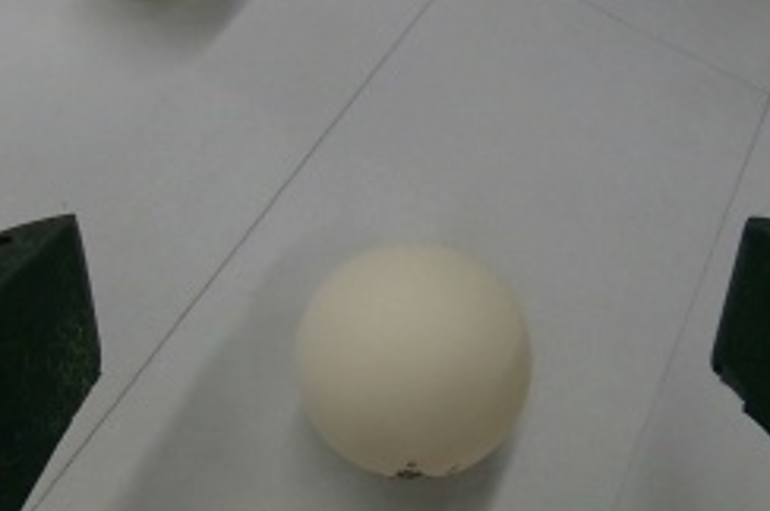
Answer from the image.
[INFO] breadth of the white ball at pixel (411,329): 37 mm
[INFO] the white ball at pixel (411,329) distance from viewpoint: 102 mm
